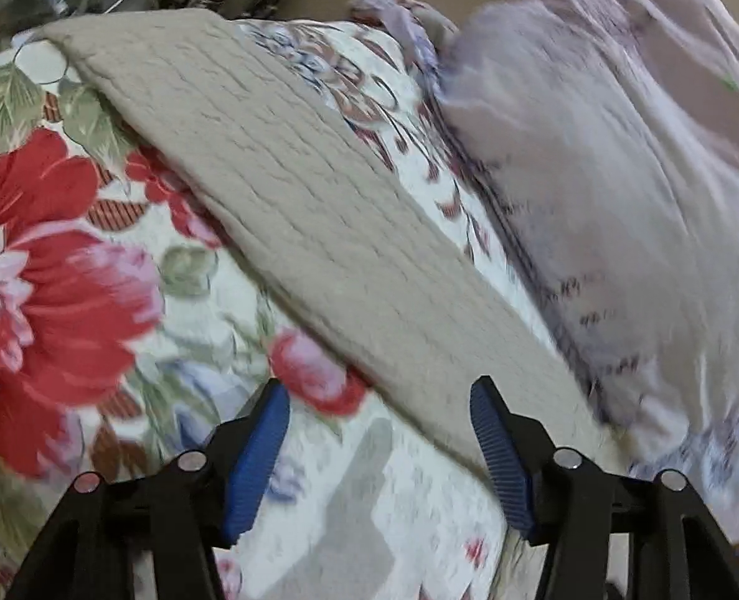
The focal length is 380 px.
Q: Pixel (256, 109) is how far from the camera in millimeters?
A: 160 millimeters
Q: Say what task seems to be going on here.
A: The gripper seems to be handling or folding fabric on a patterned cloth surface.
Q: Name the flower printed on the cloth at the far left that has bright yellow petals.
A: Its petals are red and pink, not yellow.
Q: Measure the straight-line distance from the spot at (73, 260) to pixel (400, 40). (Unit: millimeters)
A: 328 millimeters
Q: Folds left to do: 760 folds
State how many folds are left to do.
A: 760 folds
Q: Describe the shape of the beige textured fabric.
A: It is a long, flat strip running diagonally.
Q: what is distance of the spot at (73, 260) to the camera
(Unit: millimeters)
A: 93 millimeters
